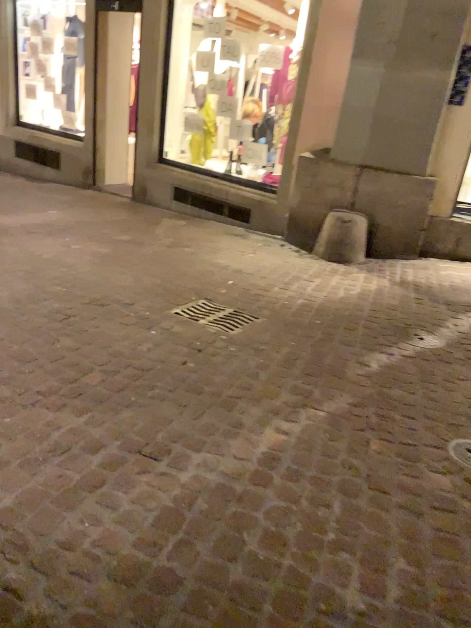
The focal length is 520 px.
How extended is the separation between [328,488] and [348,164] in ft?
11.3

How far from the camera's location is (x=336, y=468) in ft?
6.47

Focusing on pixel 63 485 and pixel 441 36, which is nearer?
pixel 63 485

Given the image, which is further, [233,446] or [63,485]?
[233,446]

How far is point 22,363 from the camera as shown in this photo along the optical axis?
8.22 feet

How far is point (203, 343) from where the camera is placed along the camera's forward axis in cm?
290

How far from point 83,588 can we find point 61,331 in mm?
1700

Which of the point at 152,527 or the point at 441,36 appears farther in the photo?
the point at 441,36

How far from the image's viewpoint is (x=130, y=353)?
2703 millimetres

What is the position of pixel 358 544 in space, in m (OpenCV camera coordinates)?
(0.38, 0.74, 1.63)

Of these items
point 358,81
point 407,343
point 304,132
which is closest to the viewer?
point 407,343

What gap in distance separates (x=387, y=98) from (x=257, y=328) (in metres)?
2.47

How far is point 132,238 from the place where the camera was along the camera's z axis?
487 cm

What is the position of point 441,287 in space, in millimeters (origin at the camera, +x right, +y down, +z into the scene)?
(1611, -157, 4070)

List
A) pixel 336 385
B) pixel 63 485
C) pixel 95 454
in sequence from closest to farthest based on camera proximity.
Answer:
pixel 63 485 < pixel 95 454 < pixel 336 385

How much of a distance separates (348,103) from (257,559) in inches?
160

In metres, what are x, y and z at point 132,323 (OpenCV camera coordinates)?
(-0.60, 0.10, 3.05)

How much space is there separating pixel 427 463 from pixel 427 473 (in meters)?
0.06

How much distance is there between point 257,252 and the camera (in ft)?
15.5

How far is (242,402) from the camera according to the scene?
236 cm

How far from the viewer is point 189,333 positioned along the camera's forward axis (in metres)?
3.00

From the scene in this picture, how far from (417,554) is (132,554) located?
34.0 inches

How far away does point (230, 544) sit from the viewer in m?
1.57
